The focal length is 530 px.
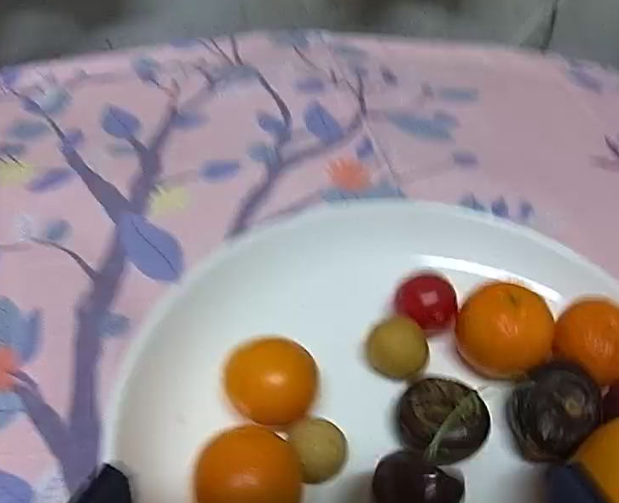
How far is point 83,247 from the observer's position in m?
0.266

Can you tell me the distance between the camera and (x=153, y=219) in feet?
0.930

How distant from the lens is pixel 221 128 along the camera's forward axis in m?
0.351

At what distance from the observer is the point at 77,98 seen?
381mm

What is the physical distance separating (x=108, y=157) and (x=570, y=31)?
40.62 inches

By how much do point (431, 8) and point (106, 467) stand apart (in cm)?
99.5

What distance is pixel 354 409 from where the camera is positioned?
20.7 cm

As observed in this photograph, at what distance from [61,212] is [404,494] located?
241 millimetres

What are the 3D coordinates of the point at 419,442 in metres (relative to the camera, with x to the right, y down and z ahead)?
(0.040, 0.070, 0.181)

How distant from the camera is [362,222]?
259 mm

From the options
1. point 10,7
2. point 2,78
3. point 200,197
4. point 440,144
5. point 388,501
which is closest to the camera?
point 388,501

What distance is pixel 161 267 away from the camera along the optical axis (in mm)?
260

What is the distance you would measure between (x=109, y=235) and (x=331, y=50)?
283 mm

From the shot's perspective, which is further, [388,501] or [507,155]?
[507,155]

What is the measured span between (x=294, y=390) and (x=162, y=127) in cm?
23.8

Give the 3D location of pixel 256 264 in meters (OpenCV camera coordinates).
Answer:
(-0.024, 0.006, 0.236)

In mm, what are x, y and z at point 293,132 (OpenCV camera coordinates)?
(-11, -81, 350)

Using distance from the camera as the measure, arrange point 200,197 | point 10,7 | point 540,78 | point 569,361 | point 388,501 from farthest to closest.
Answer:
point 10,7 → point 540,78 → point 200,197 → point 569,361 → point 388,501

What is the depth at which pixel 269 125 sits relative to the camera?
0.354 meters

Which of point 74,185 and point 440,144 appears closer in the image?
point 74,185

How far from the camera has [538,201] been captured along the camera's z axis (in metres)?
0.334

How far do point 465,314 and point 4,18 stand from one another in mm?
883

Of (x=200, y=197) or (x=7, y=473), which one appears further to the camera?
(x=200, y=197)
